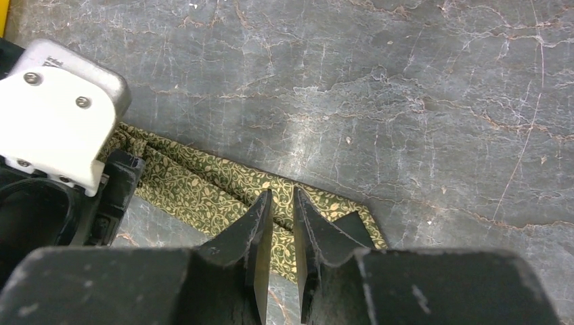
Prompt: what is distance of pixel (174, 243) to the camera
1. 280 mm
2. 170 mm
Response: 1.

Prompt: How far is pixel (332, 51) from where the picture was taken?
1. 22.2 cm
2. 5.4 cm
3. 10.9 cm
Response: 1.

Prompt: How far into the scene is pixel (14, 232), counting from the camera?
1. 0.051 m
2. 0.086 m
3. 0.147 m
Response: 3.

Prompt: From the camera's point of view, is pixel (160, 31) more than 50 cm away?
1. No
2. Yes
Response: 1.

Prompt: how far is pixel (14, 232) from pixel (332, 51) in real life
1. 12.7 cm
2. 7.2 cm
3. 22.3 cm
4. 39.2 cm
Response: 3.

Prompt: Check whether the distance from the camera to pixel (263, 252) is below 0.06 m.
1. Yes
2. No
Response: 2.

